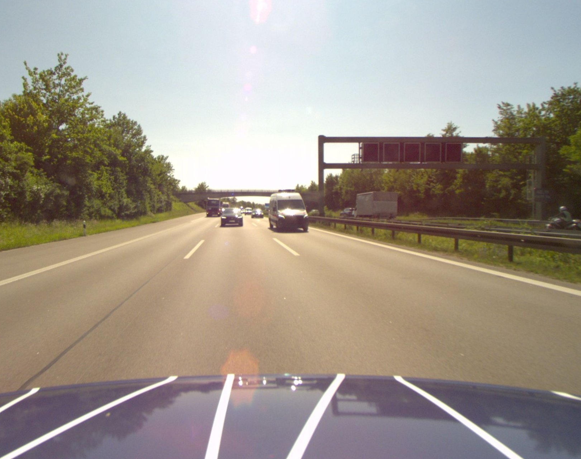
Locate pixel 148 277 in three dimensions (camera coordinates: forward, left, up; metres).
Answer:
(7.66, 3.59, -1.20)

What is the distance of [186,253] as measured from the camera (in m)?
11.8

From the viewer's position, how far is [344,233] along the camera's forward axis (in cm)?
1986

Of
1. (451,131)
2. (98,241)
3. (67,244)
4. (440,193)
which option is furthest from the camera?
(451,131)

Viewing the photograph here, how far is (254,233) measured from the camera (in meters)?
21.0

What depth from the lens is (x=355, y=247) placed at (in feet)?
46.3

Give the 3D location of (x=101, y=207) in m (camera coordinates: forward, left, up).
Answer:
(30.19, 19.48, 2.22)

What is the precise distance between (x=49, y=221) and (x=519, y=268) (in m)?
26.6

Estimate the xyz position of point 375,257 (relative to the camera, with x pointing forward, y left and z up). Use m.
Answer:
(11.50, -2.61, -0.88)

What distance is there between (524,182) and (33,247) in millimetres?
45910

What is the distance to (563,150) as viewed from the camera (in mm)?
33234

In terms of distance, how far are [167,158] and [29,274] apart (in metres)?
66.5

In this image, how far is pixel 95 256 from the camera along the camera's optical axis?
36.1ft

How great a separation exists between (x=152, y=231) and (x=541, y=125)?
39031mm

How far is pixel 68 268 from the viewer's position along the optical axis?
8734 millimetres

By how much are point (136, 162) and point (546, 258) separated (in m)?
43.6

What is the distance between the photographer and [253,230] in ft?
78.2

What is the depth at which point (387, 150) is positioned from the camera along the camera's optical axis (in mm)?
32195

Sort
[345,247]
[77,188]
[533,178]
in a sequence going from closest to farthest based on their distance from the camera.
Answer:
1. [345,247]
2. [77,188]
3. [533,178]

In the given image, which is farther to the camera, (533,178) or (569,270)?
(533,178)

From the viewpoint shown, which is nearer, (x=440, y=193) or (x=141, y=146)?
(x=141, y=146)

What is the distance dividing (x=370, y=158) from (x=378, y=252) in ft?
68.8

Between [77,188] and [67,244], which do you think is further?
[77,188]
